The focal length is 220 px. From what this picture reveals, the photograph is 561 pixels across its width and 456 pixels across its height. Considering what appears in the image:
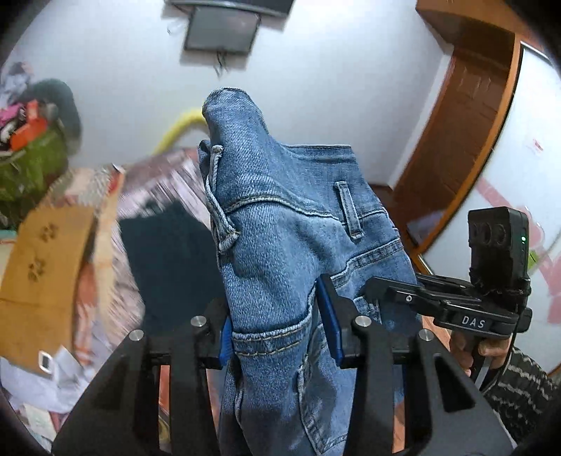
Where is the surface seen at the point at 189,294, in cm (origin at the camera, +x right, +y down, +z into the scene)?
(-17.2, 12.8, 36.3)

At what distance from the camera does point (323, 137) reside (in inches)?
64.26

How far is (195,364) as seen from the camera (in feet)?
0.175

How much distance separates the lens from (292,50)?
41.48 inches

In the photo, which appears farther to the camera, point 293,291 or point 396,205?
point 396,205

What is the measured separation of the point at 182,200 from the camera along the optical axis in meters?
0.568

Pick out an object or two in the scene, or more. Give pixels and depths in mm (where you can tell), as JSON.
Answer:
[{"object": "blurred patterned bedspread", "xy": [161, 182], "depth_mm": 558}, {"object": "blue jeans", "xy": [280, 223]}]

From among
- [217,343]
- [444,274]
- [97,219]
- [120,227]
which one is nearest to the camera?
[217,343]

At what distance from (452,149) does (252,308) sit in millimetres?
2228

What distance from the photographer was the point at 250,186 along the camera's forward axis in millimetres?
88

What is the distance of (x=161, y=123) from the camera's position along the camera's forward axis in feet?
3.634

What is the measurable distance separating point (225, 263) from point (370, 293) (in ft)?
0.412

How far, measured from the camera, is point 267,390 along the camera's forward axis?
78mm

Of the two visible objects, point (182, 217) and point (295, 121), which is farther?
point (295, 121)

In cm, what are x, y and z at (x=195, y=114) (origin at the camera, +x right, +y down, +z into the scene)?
(-55.3, -71.4, 116.5)

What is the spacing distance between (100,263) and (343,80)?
5.743 ft

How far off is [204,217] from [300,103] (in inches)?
47.62

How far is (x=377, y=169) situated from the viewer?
212.2 centimetres
